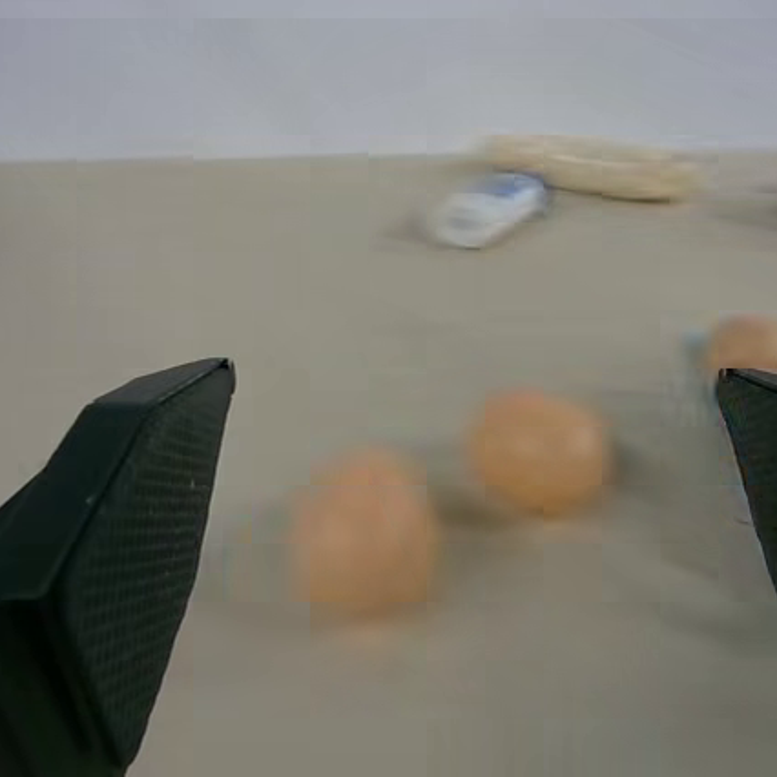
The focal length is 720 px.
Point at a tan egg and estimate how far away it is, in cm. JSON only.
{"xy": [538, 447], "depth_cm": 22.0}
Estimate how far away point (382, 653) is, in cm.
17.4
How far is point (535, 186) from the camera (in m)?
0.51
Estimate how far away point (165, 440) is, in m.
0.08
